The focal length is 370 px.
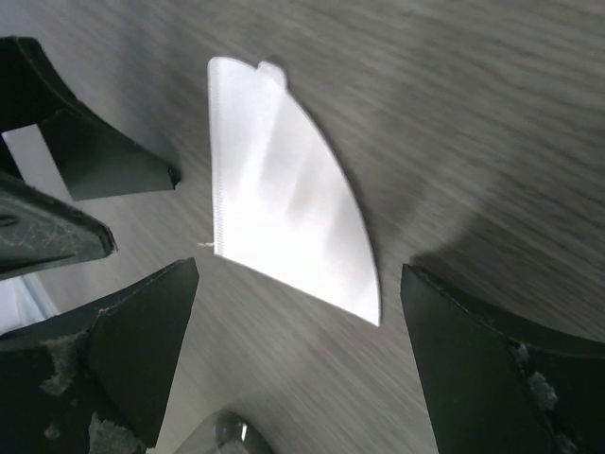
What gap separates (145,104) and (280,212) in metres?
0.136

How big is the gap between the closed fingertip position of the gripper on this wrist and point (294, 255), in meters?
0.045

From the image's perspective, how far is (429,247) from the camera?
144 millimetres

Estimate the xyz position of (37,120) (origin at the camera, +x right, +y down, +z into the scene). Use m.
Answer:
(-0.162, -0.064, 0.222)

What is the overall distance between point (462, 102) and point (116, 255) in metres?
0.335

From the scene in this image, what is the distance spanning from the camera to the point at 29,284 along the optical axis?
2.124 ft

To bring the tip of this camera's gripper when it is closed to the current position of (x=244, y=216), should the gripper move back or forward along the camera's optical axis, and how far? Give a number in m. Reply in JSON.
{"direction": "forward", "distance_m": 0.063}

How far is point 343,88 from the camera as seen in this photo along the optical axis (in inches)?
5.93

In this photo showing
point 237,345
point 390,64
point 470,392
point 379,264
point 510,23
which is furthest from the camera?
point 237,345

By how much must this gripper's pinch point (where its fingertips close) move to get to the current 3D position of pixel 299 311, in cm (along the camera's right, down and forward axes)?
(0.0, 2.9, 5.5)

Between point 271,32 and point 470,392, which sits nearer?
point 470,392

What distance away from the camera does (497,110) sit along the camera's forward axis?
0.117m

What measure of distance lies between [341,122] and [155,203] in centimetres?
17.9

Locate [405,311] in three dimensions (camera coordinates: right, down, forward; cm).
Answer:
(4.0, 3.3, 14.5)

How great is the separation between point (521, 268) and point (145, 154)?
0.698 feet

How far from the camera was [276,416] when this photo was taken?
0.809ft

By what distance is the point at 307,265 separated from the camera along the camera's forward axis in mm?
190

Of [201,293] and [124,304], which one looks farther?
[201,293]

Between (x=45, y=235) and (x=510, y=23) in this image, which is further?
(x=45, y=235)

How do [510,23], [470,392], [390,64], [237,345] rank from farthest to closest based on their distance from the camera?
[237,345]
[390,64]
[510,23]
[470,392]

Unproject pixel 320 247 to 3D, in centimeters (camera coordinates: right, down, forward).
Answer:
(0.8, 1.0, 18.1)

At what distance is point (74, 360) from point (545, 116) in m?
0.136

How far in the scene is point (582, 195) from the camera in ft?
0.355

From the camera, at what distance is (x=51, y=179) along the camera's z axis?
0.424 m

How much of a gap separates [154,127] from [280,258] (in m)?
0.133

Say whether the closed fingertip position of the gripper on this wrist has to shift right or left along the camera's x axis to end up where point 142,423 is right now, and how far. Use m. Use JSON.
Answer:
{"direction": "left", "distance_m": 0.042}

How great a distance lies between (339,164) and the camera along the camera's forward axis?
162 mm
